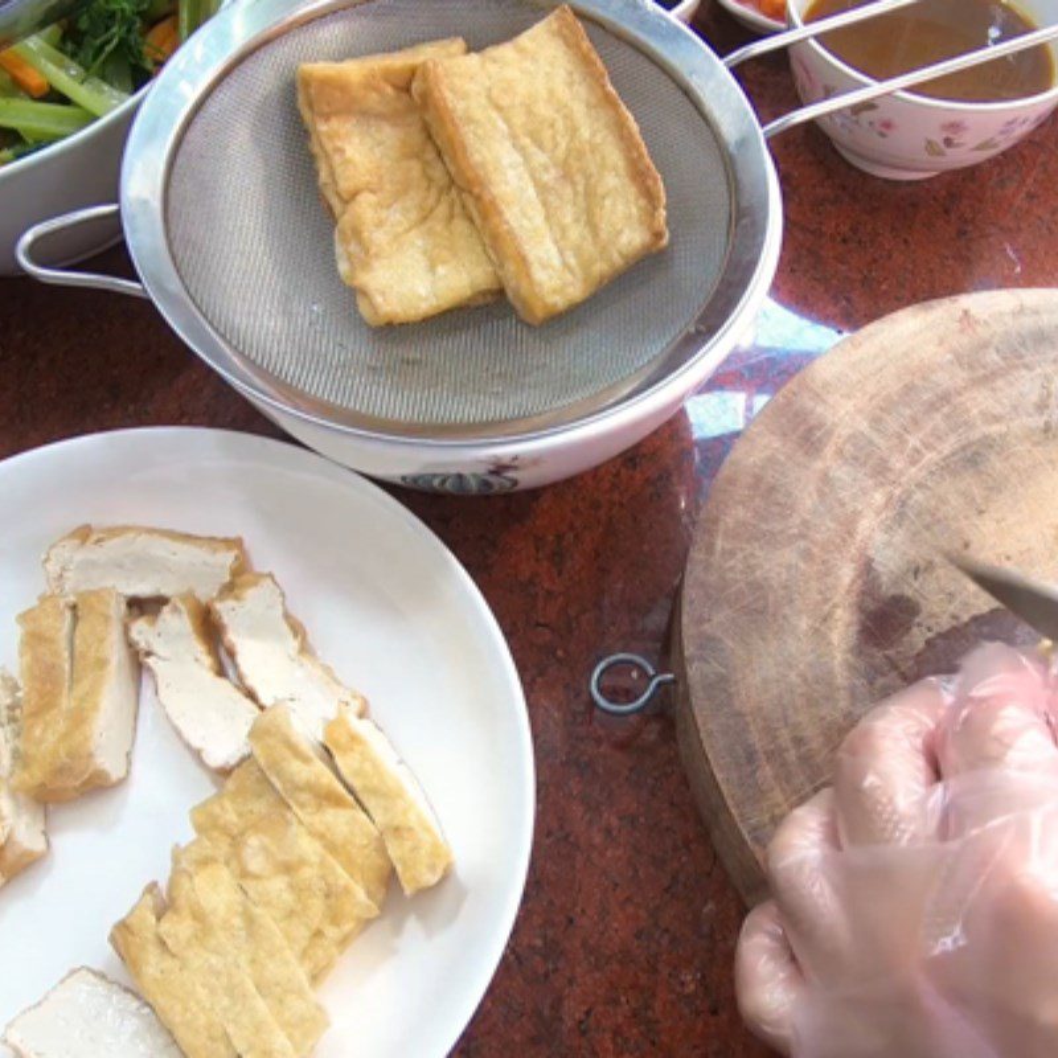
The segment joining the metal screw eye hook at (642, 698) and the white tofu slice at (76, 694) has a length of 18.4 cm.
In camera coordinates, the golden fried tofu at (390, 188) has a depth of 60.4 cm.
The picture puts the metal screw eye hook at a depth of 60.1 cm.
